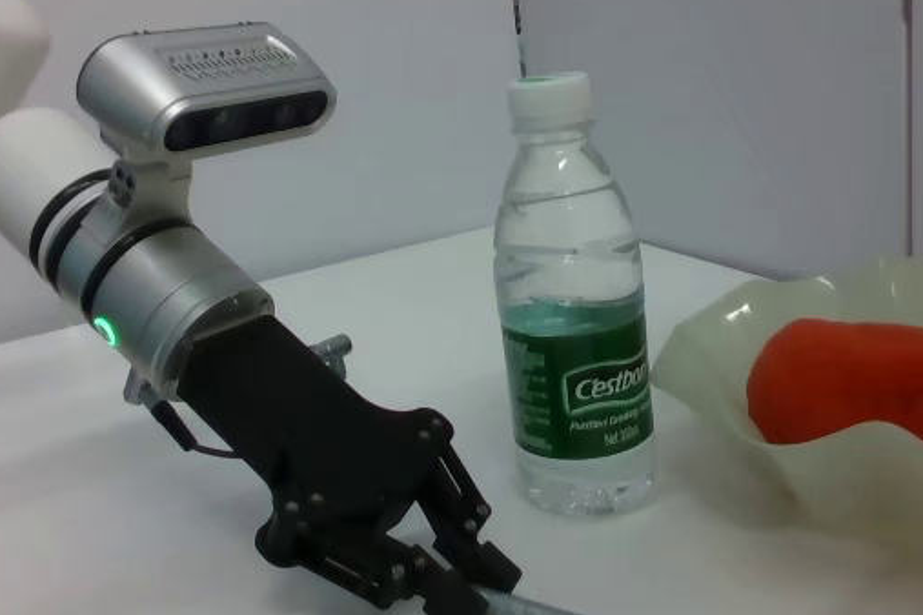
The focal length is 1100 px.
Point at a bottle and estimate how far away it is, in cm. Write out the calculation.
Location: (568, 264)
Opposite edges: (554, 76), (586, 513)
Apparent span = √((586 - 554)² + (513 - 76)²) = 438 px
Real span ≈ 17.5 cm
Depth = focal length · real span / apparent span = 1100 · 17.5 / 438 = 43.9 cm
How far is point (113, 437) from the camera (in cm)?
60.8
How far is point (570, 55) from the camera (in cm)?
88.2
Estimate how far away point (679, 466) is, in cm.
48.9
